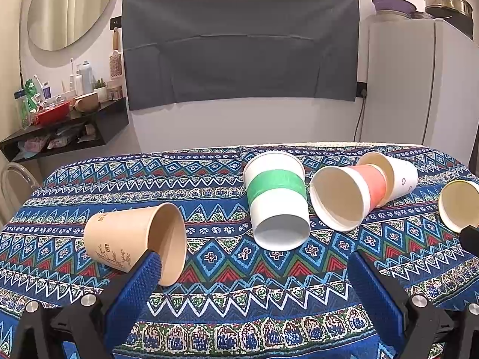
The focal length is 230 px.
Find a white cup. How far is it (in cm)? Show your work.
Pixel: (273, 177)
Edge pixels: (271, 151), (281, 251)
Size in pixels = sqrt((281 - 271)**2 + (251 - 151)**2) = 100 px
Physical size ~ 10.9 cm
Depth = focal length * physical size / size in pixels = 230 * 10.9 / 100 = 25.1 cm
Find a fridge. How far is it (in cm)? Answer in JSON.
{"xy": [425, 80], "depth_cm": 67.2}
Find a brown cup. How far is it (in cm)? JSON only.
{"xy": [117, 237], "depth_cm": 15.8}
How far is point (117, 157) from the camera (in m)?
0.400
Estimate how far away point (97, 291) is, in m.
0.163
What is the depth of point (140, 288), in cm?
8.5
